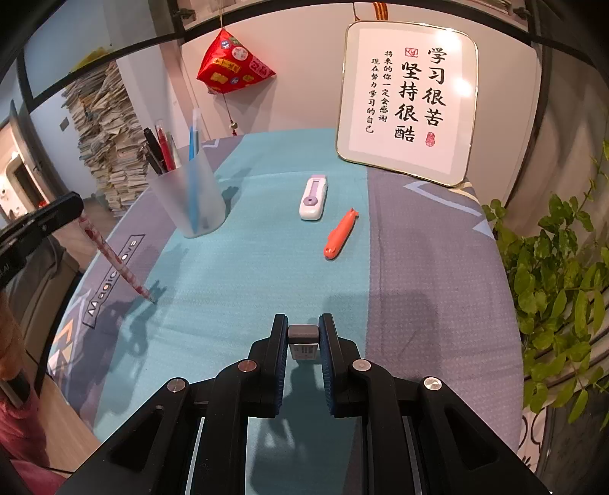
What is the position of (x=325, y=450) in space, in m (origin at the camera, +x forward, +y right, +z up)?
(0.121, 0.015, -0.130)

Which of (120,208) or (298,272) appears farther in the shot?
(120,208)

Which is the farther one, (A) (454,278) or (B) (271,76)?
(B) (271,76)

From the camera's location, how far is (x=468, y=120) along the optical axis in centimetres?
20.5

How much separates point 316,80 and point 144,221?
21.09 inches

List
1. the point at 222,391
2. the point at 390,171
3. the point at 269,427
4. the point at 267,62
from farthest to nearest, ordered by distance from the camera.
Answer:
1. the point at 267,62
2. the point at 390,171
3. the point at 269,427
4. the point at 222,391

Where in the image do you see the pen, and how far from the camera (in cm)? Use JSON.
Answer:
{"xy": [113, 258], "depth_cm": 15.8}

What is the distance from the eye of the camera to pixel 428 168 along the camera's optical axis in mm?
266

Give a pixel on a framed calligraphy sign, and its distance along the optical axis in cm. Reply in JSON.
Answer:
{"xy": [407, 98], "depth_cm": 23.6}

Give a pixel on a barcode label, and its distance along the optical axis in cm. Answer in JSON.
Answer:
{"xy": [302, 349], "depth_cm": 12.3}

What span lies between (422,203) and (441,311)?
0.140m

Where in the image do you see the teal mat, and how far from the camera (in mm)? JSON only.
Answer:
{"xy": [247, 266], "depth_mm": 231}

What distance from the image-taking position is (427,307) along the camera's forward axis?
175 mm

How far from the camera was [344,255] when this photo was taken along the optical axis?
0.222 metres

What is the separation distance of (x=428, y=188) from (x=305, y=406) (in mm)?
284

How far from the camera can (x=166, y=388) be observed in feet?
0.199

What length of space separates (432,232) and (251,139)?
15.60 inches

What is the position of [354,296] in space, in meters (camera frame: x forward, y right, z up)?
(0.194, 0.043, -0.031)

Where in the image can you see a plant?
(552, 274)

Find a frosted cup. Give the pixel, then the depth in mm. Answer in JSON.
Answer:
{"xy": [190, 197], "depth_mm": 230}

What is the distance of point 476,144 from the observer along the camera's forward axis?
0.487m

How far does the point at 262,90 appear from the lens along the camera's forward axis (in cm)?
53.9

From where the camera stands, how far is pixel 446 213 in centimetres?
23.6
